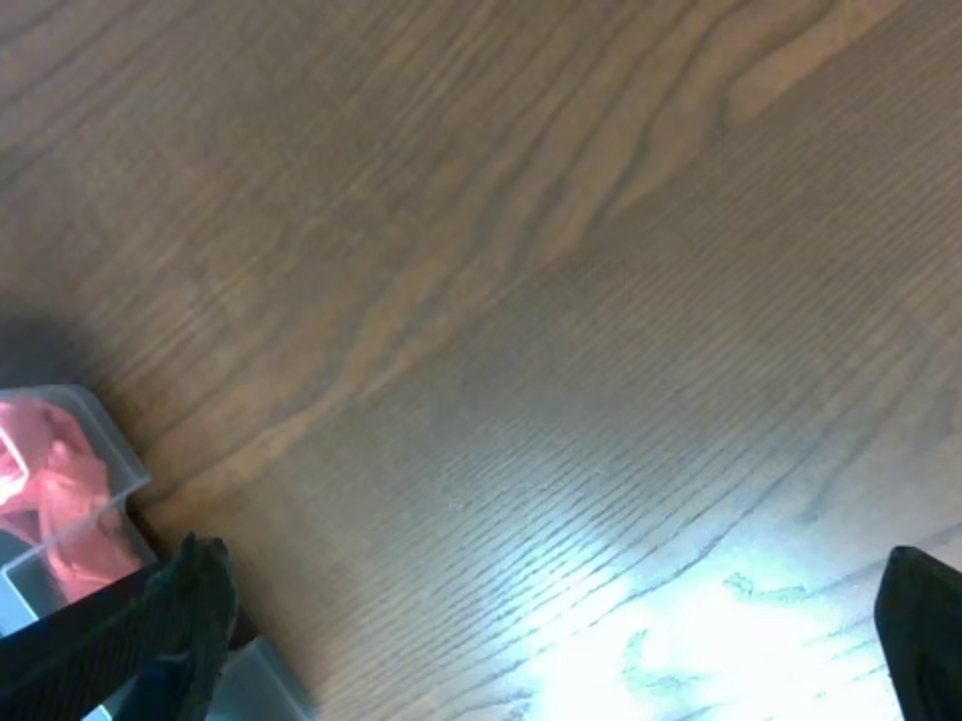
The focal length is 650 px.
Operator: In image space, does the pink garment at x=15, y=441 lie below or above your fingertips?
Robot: The pink garment at x=15, y=441 appears above the fingertips in the photo.
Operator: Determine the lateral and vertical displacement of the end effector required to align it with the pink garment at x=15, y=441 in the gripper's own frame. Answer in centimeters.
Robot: It's 24 centimeters to the left and 8 centimeters down.
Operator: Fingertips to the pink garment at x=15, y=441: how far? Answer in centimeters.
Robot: The gap is 31 centimeters.
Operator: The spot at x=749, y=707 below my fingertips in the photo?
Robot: Yes.
